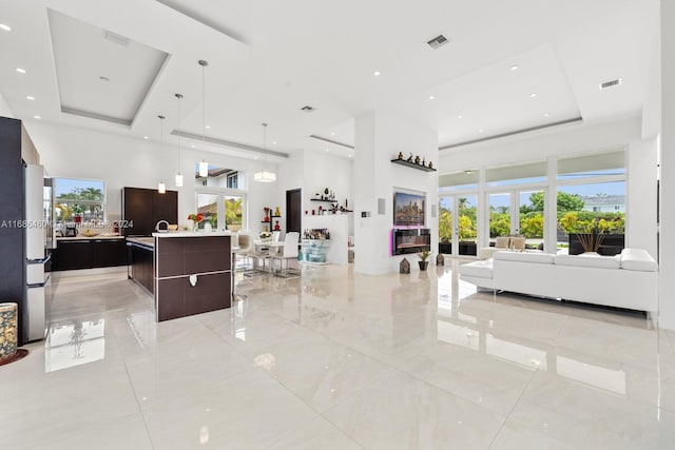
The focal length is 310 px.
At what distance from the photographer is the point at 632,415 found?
5.87 feet

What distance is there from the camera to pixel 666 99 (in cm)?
339

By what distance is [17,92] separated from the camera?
5.20 meters

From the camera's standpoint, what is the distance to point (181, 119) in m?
6.82

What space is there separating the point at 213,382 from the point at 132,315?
2.38 m

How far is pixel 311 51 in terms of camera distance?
4.41 meters

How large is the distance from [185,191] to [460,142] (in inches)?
335

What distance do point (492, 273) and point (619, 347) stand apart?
1.96 meters

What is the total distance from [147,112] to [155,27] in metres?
3.17

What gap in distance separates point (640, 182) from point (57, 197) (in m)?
13.5

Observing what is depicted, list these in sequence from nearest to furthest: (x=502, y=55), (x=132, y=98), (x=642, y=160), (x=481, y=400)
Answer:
(x=481, y=400) → (x=502, y=55) → (x=132, y=98) → (x=642, y=160)

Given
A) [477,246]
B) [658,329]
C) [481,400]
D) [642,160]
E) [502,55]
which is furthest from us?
[477,246]

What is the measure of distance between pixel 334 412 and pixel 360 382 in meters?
0.39

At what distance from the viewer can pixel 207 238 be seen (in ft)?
13.2

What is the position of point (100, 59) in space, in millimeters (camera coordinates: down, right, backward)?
(-2542, -3636, -4719)

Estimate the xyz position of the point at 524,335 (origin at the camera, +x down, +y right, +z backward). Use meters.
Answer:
(1.11, 1.87, -3.08)

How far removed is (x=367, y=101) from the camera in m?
6.29

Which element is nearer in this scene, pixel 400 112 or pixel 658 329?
pixel 658 329

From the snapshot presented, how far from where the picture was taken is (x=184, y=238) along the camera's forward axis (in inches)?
151

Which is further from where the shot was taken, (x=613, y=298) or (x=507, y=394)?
(x=613, y=298)

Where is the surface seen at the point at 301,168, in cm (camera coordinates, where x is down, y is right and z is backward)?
(-190, -121, -1023)

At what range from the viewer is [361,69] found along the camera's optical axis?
495 centimetres

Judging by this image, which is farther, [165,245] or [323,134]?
[323,134]
